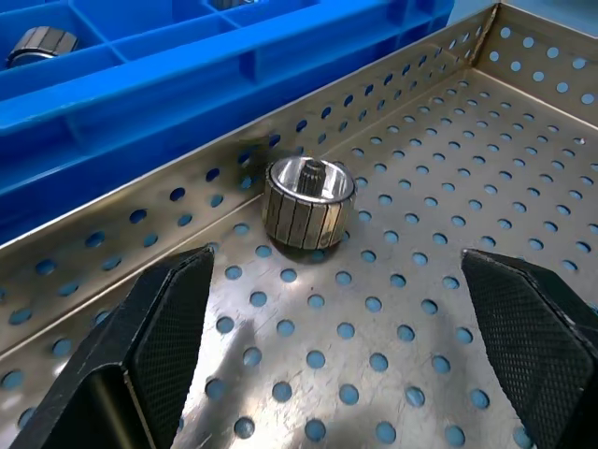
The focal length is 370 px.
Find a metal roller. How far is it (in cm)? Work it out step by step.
Pixel: (310, 192)
Endpoints: (304, 248), (313, 159)
Size in the image = sqrt((313 - 304)**2 + (248 - 159)**2) = 89 px
Physical size ~ 3.6 cm
Distance from the camera = focal length * physical size / size in the image = 370 * 3.6 / 89 = 15.0 cm
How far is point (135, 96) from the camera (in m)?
0.12
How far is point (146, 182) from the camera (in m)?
0.12
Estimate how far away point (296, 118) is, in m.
0.15
